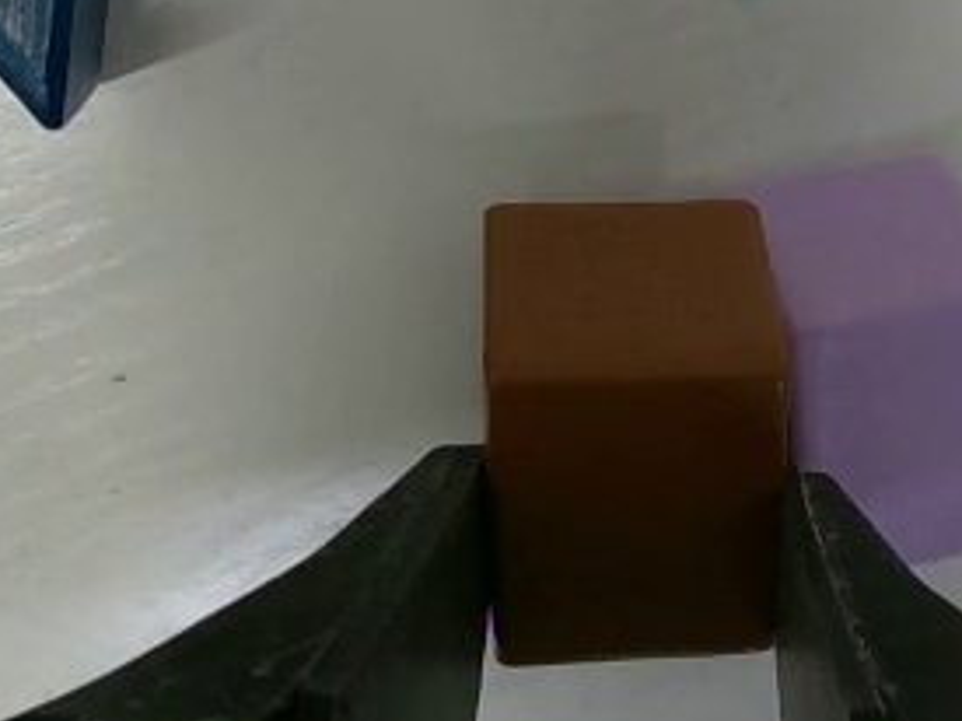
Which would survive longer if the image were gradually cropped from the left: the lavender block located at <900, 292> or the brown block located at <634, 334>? The lavender block.
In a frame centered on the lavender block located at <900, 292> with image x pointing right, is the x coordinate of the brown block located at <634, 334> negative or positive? Negative.
